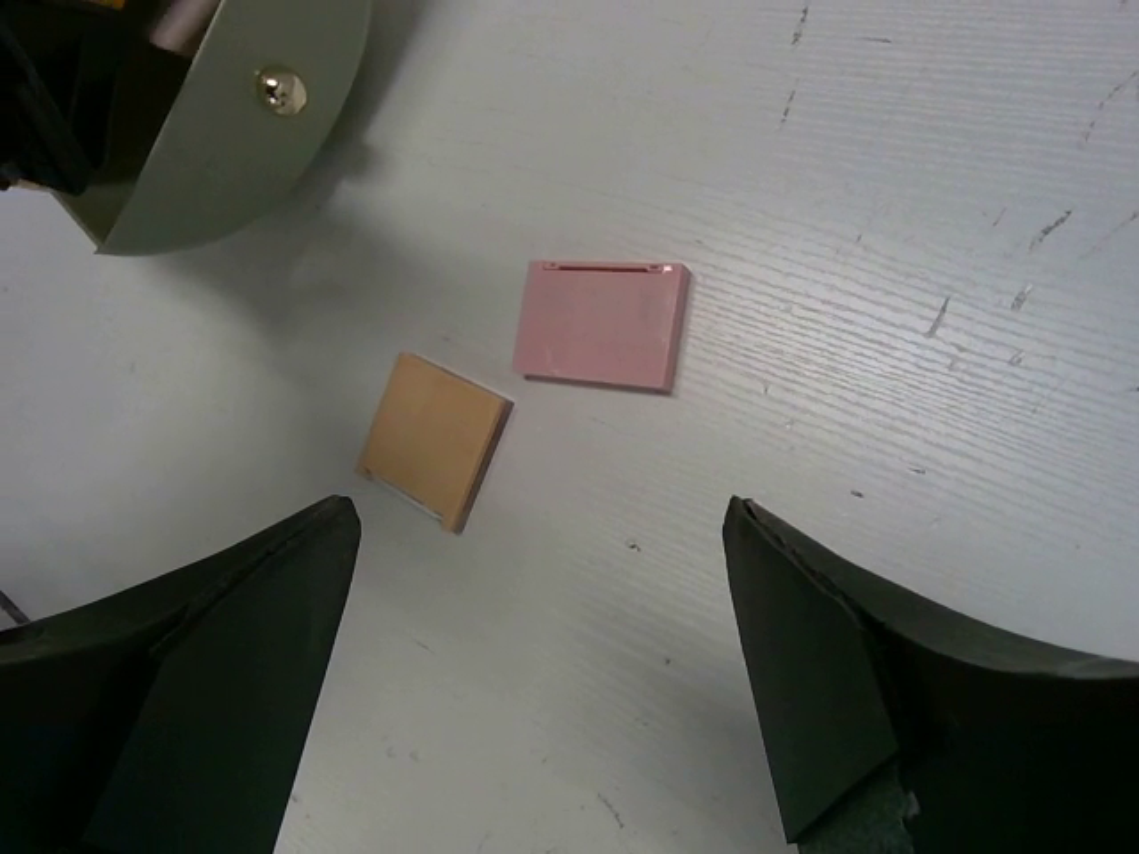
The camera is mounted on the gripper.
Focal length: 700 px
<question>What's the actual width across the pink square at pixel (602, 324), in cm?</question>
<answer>5.2</answer>
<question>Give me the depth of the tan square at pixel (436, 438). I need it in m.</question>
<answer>0.329</answer>
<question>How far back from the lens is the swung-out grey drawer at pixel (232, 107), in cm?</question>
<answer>32.3</answer>
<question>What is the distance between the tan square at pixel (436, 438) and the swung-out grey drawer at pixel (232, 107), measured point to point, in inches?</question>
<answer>7.2</answer>
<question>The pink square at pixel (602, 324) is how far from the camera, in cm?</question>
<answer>29.6</answer>
